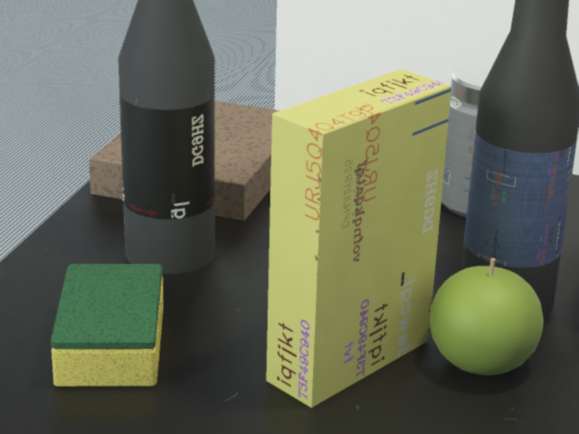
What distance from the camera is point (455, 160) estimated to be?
887mm

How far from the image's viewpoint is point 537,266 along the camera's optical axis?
0.760m

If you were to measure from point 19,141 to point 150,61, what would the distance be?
2353 millimetres

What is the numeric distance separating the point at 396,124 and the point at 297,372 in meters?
0.147

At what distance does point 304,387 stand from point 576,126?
220 millimetres

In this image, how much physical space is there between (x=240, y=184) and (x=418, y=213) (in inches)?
8.17

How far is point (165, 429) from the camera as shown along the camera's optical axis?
2.202ft

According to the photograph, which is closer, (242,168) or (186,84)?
(186,84)

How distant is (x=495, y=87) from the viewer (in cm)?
72.5

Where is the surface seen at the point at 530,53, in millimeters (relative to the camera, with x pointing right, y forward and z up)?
(136, 710, 92)

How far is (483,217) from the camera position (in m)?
0.755

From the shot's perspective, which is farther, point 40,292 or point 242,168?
point 242,168

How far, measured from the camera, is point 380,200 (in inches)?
26.40

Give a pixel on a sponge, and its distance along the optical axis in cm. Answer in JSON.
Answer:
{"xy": [109, 325], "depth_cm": 70.3}

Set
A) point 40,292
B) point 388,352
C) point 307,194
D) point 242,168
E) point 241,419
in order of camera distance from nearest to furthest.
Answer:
1. point 307,194
2. point 241,419
3. point 388,352
4. point 40,292
5. point 242,168

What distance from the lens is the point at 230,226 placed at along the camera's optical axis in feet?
2.897

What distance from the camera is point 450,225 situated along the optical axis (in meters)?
0.893

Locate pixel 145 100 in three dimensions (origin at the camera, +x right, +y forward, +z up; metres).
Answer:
(-0.088, 0.768, 0.071)
